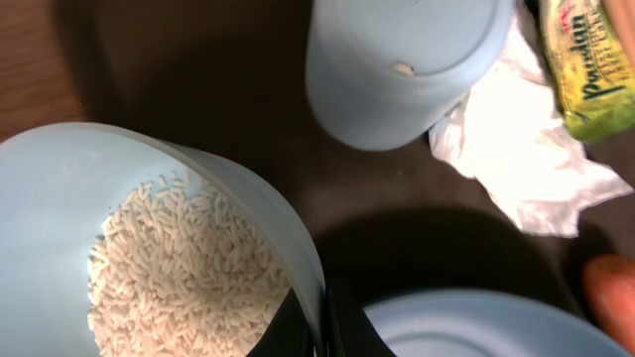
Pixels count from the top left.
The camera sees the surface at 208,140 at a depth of 0.18 meters.
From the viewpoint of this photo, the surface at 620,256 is 0.16 meters away.
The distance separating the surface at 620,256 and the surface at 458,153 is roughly 0.09 meters.
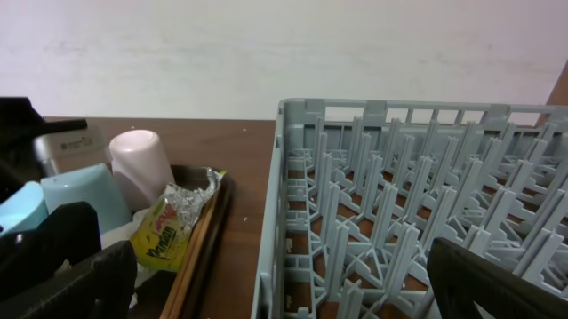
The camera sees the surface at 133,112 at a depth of 0.61 meters.
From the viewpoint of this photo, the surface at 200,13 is 0.51 meters away.
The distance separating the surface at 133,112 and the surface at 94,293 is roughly 0.61 meters.
